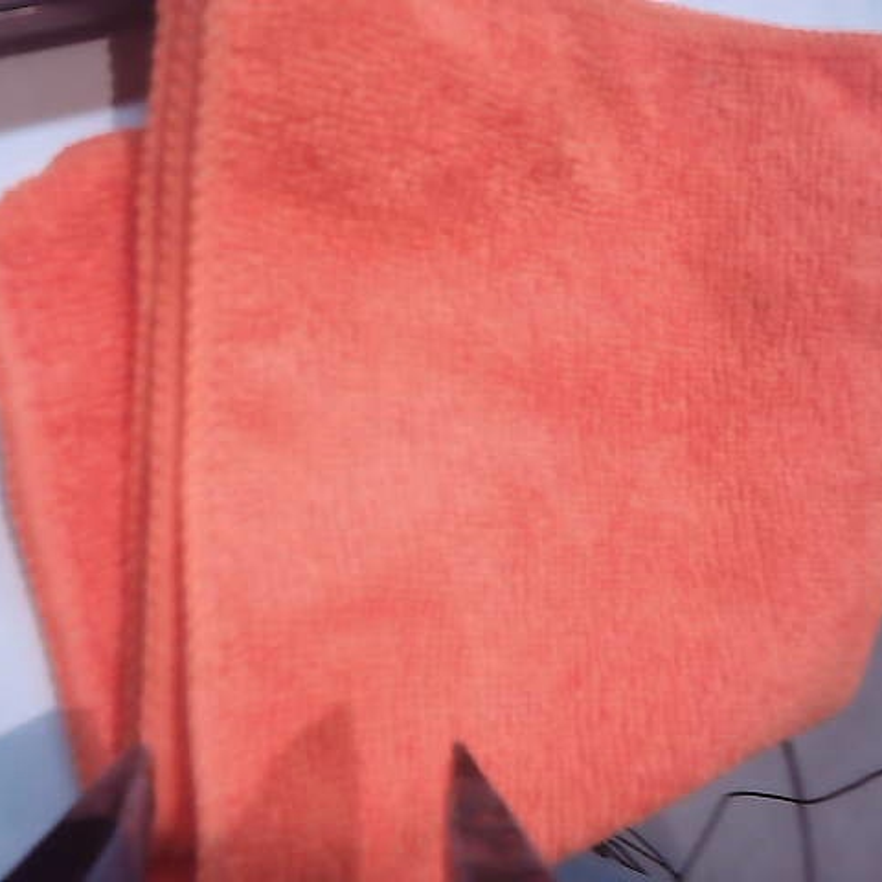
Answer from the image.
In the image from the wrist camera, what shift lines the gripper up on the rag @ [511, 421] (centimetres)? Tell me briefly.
Correction is 3.2 cm right and 1.1 cm up.
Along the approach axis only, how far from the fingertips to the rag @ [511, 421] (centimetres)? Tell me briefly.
Roughly 6.7 cm.
